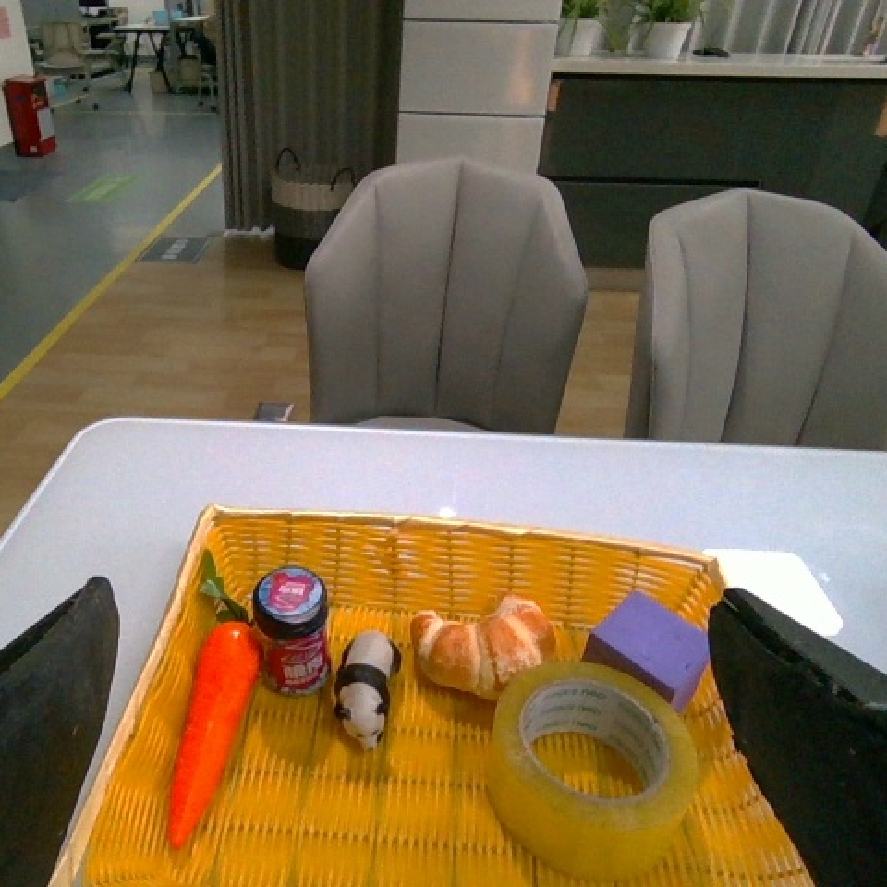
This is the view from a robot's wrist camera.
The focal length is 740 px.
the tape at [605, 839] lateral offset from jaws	12.7 centimeters to the right
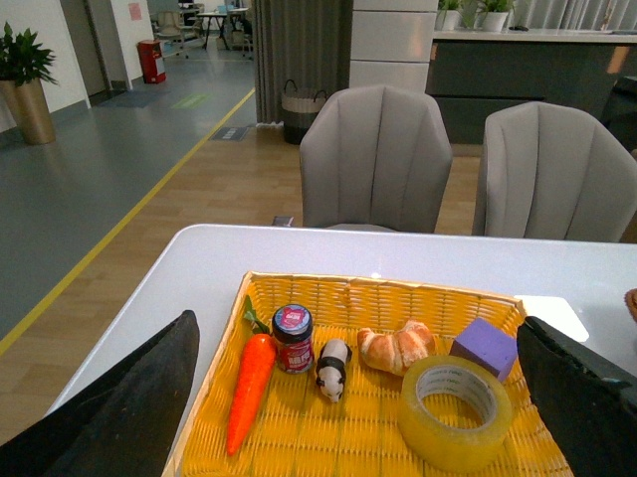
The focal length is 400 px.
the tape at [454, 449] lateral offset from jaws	12.0 centimeters to the right
